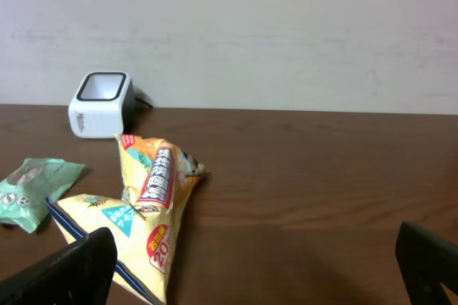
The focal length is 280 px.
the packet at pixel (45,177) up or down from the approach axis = down
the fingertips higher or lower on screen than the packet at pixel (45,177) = lower
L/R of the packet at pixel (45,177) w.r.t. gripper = left
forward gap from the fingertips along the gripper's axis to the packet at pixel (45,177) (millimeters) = 213
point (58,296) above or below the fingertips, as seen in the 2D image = below
